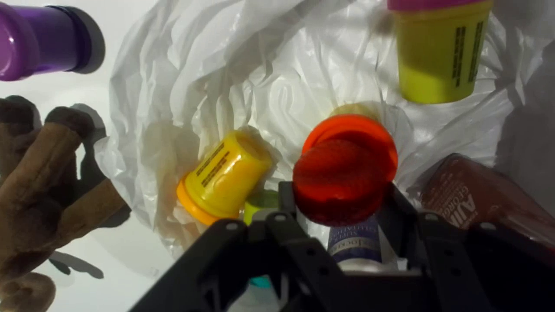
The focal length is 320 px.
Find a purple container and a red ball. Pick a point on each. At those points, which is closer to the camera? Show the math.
Purple container: at (45, 37), depth ≈ 20.1 cm
Red ball: at (340, 180), depth ≈ 14.3 cm
Comparison: 14.3 < 20.1
Closer: red ball
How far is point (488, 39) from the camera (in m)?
0.177
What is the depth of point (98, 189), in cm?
23.7
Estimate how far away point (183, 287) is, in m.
0.088
